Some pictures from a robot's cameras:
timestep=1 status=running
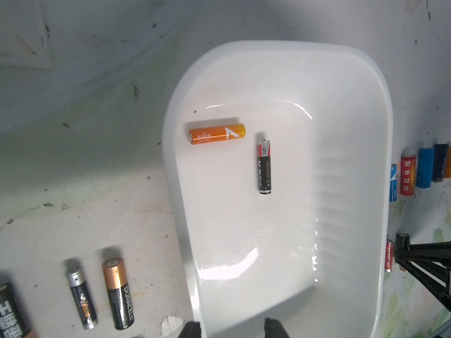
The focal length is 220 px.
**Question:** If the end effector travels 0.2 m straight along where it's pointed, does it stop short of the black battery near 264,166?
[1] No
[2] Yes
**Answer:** [1]

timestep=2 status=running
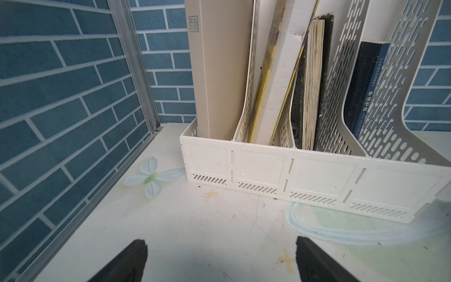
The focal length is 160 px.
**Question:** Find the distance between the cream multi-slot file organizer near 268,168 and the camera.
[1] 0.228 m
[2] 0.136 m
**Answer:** [1]

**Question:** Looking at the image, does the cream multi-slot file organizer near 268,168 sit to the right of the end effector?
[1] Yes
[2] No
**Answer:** [1]

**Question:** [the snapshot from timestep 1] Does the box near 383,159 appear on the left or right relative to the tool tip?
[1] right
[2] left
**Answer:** [1]

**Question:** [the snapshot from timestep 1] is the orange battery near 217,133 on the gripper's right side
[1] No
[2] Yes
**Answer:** [1]

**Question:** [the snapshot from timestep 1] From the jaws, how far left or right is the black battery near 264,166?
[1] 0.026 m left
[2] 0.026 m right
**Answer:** [2]

